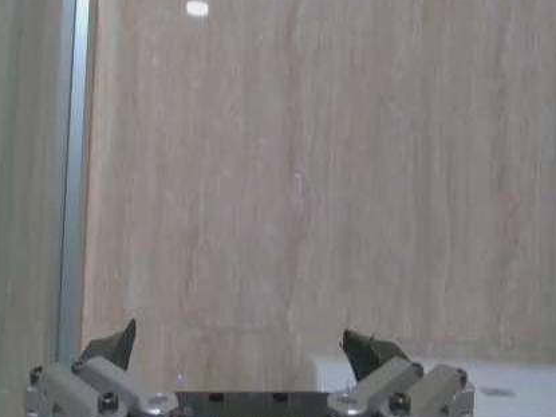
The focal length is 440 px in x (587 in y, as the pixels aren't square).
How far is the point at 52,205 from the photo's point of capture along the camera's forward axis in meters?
0.686

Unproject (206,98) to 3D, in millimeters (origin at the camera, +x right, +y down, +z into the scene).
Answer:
(-131, -149, 783)

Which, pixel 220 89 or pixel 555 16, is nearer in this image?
pixel 220 89

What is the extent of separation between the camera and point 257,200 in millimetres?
793

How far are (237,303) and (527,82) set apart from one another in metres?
0.650

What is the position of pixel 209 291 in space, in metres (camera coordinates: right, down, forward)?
(-0.123, 0.111, 0.769)

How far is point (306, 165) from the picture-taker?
2.670 feet

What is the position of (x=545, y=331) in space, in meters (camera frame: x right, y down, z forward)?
(0.513, 0.179, 0.909)

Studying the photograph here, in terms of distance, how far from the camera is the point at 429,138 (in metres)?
0.865

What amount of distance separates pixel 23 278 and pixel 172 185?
26.7 cm

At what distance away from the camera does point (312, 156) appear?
32.17 inches

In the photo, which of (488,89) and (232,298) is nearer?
(232,298)

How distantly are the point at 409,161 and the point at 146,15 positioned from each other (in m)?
0.528

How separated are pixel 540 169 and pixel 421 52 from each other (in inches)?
11.50

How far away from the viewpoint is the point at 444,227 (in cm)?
86.6

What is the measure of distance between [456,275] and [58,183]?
0.734 meters

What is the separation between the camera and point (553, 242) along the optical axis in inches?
36.02

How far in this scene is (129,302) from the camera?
2.421 feet

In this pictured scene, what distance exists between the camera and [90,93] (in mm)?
743

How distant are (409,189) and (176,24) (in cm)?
49.0
